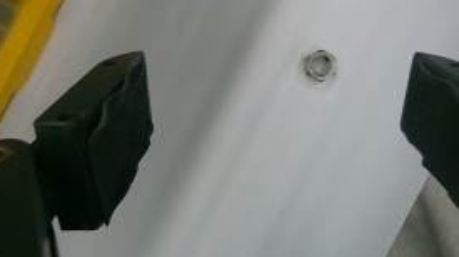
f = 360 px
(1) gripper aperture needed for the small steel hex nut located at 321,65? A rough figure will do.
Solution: About 2cm.
